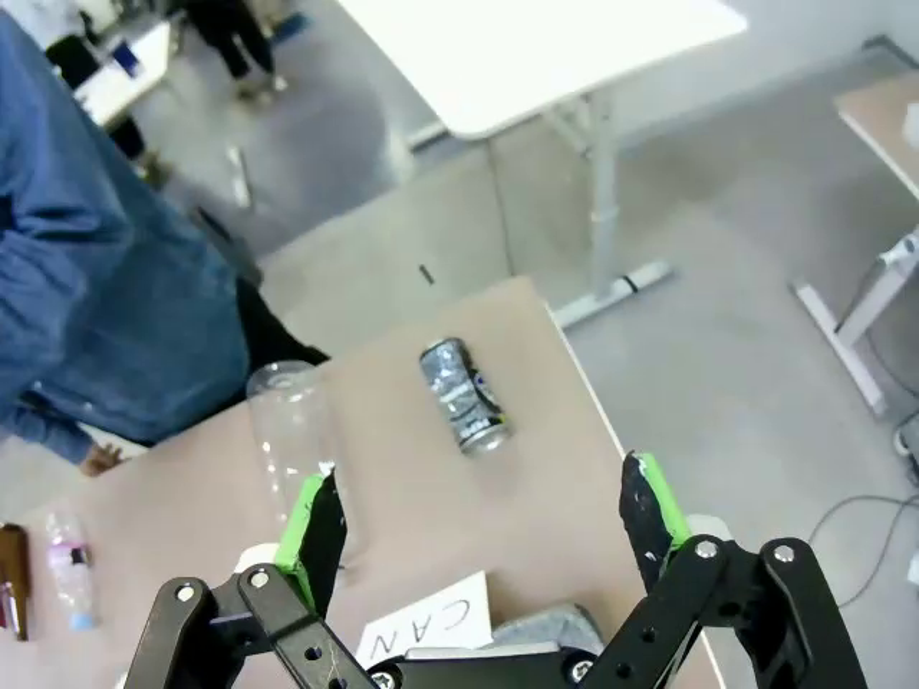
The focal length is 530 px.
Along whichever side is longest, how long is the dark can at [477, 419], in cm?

roughly 11.6cm

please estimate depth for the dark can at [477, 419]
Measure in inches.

roughly 18.7in

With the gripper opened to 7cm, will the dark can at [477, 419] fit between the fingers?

yes

